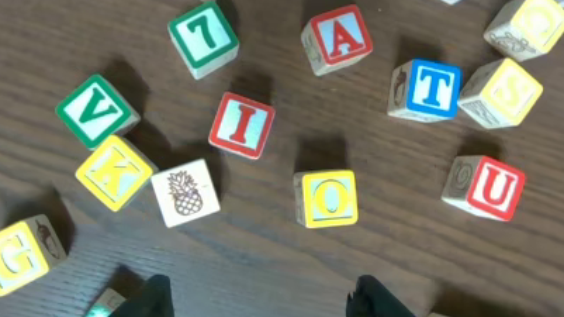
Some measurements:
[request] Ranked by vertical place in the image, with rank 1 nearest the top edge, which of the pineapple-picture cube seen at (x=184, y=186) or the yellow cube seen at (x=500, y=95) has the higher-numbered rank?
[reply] the pineapple-picture cube
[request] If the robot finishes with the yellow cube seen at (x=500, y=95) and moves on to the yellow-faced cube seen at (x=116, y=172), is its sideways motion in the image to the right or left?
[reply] left
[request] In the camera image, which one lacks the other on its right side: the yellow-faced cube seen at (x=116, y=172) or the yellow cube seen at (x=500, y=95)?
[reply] the yellow cube
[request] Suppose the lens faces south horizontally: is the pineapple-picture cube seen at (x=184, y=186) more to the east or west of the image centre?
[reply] east
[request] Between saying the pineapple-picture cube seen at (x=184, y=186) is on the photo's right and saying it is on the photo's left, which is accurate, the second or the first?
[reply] the second
